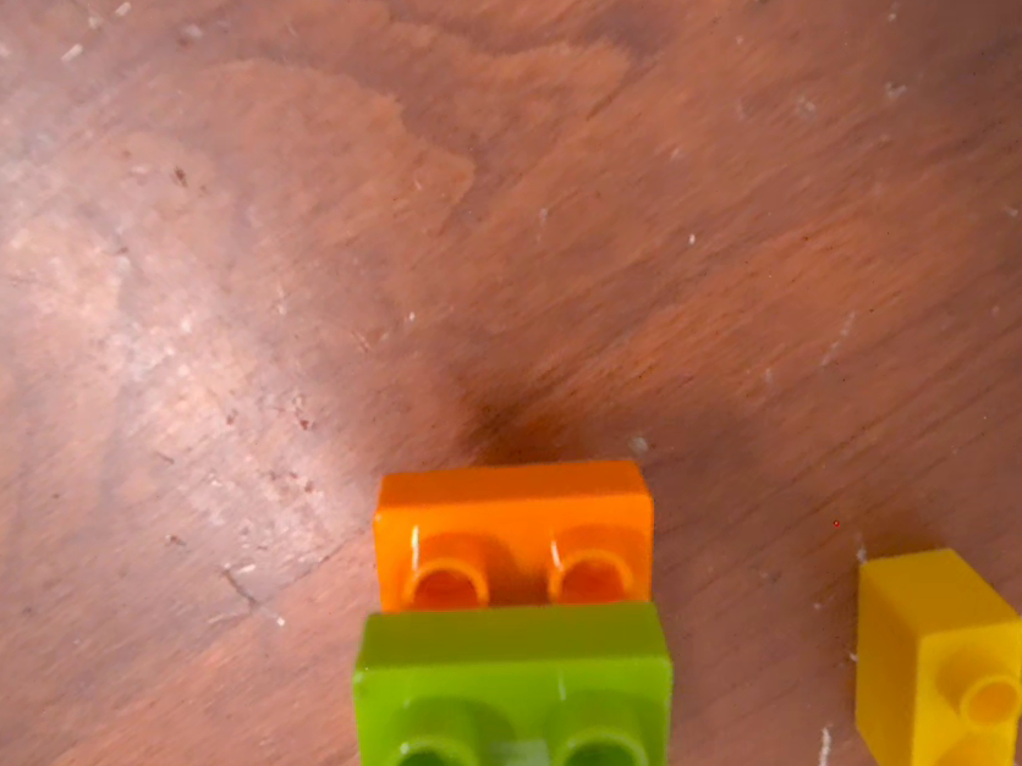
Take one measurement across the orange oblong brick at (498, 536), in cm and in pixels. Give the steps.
Physical size: about 3.3 cm
Endpoints: (375, 541), (652, 530)
Size in pixels = sqrt((652 - 375)^2 + (541 - 530)^2) = 277 px
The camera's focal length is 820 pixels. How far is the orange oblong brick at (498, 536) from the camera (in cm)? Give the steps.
Depth = focal length * physical size / size in pixels = 820 * 3.3 / 277 = 9.8 cm
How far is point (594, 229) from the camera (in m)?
0.112
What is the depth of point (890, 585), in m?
0.126
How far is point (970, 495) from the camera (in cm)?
13.0
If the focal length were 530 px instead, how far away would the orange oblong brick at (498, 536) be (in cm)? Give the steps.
Depth = focal length * physical size / size in pixels = 530 * 3.3 / 277 = 6.3 cm
